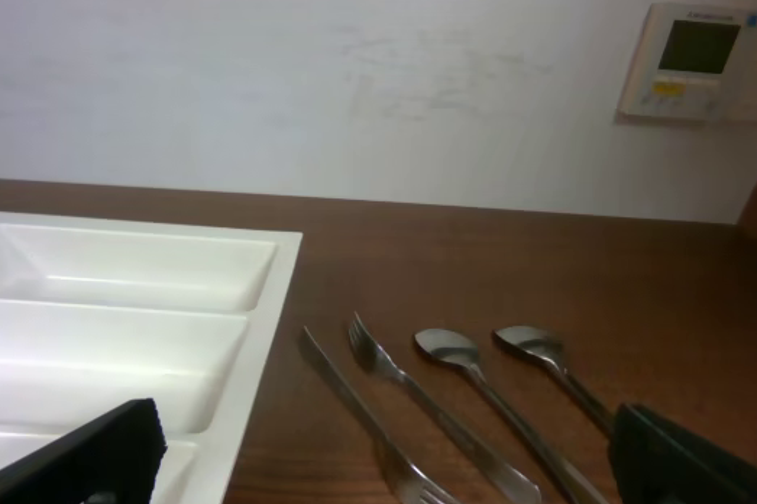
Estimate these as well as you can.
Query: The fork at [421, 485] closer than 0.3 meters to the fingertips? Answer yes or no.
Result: Yes.
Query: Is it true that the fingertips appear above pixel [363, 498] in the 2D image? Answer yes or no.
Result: Yes.
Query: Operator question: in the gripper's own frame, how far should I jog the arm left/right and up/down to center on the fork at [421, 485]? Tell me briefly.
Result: You'd move 0.02 meters to the right and 0.17 meters down.
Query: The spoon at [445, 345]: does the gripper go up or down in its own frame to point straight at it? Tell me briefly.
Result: The gripper should go down.
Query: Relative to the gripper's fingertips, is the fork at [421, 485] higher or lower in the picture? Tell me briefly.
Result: The fork at [421, 485] is lower in the picture.
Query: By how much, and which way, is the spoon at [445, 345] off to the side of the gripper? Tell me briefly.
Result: For the spoon at [445, 345]: 0.05 meters to the right.
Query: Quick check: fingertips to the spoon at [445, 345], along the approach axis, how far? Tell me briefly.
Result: 0.24 meters along the approach axis.
